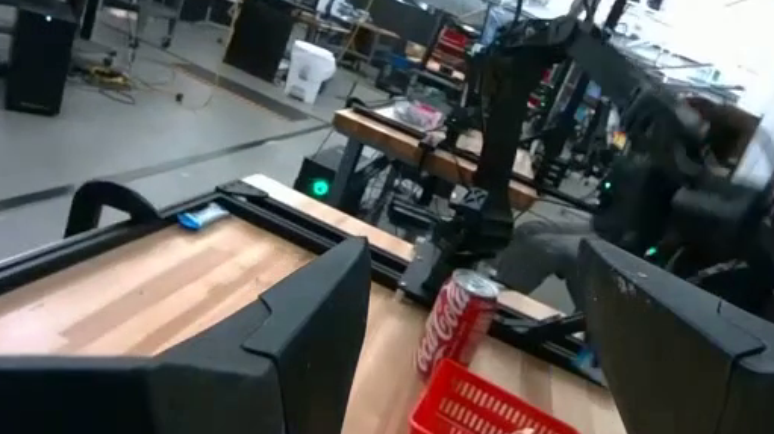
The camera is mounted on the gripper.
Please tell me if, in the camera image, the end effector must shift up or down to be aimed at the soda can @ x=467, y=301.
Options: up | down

down

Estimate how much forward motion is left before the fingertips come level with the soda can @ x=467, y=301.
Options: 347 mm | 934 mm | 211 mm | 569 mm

347 mm

